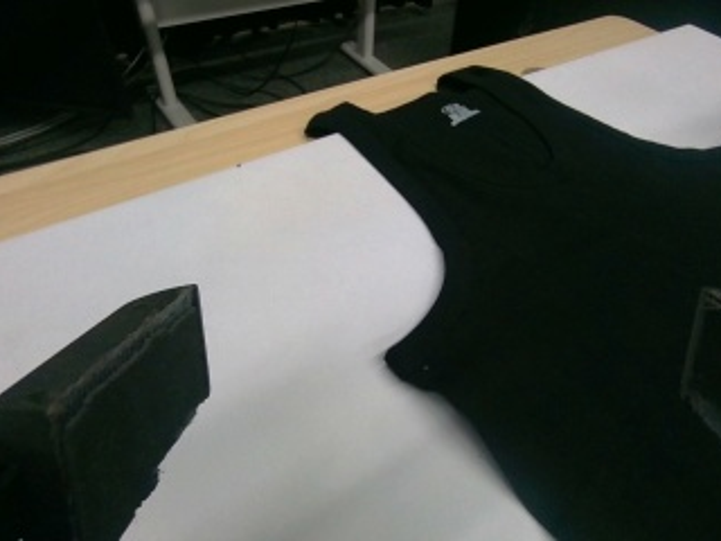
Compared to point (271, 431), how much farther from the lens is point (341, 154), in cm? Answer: roughly 13.9 centimetres
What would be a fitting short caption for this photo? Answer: Black tank top on a table
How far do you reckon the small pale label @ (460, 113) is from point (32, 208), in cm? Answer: roughly 32.5 centimetres
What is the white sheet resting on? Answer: The white sheet is resting on a light wooden table.
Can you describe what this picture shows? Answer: A black sleeveless top lies spread out on a white surface over a light wooden table, with dark gripper fingers at the sides and cables on the floor behind.
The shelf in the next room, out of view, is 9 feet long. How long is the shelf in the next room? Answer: 9 feet
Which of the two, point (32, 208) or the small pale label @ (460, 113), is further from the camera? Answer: the small pale label @ (460, 113)
